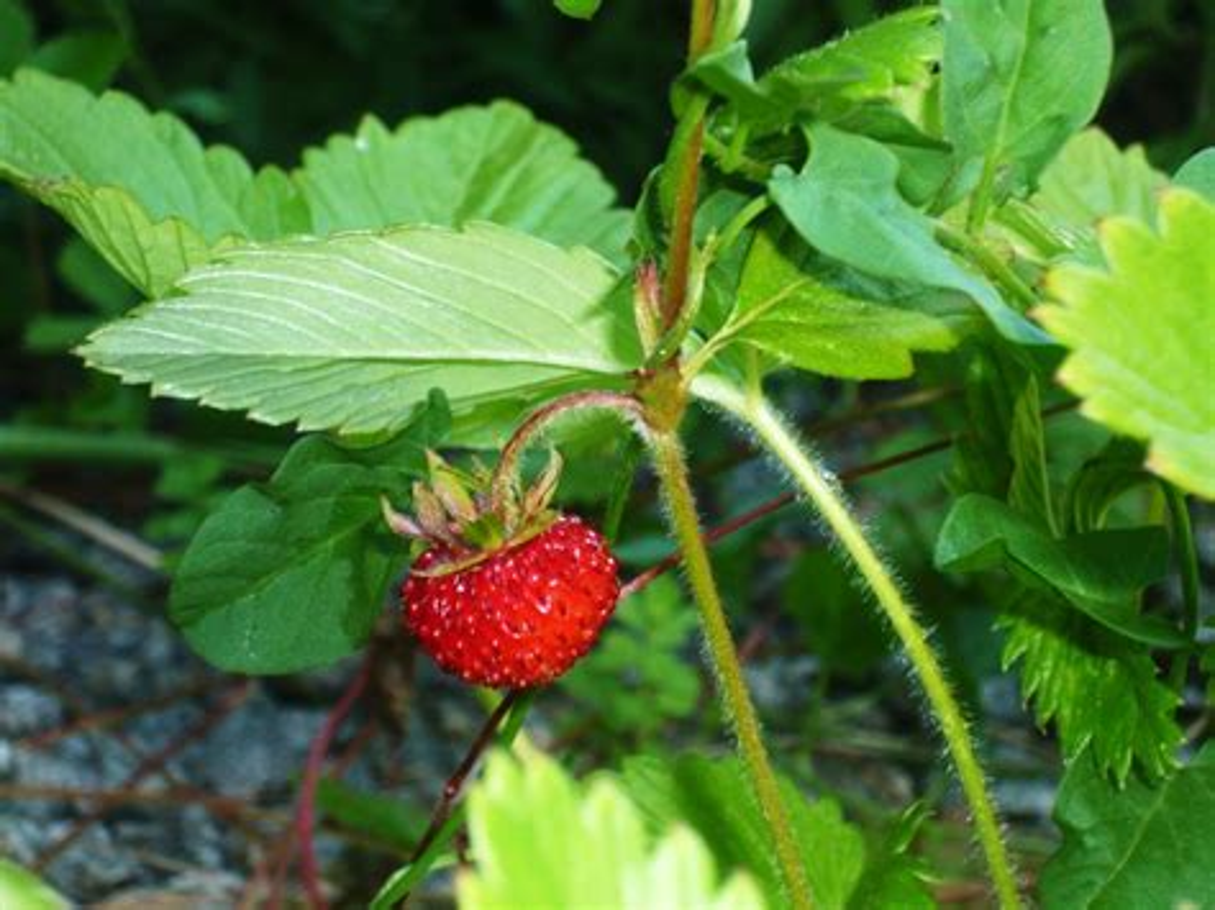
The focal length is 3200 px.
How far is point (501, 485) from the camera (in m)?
0.183
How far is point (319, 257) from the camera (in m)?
0.180
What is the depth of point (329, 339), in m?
0.183
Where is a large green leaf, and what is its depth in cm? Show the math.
Location: (375, 329)
Opposite edges: (83, 349), (621, 314)
Apparent span = √((621 − 83)² + (349 − 314)²) = 539 px
Actual span ≈ 3.1 cm
Depth = focal length × actual span / apparent span = 3200 × 3.1 / 539 = 18.4 cm
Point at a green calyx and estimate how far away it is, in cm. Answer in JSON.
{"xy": [472, 513], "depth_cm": 18.4}
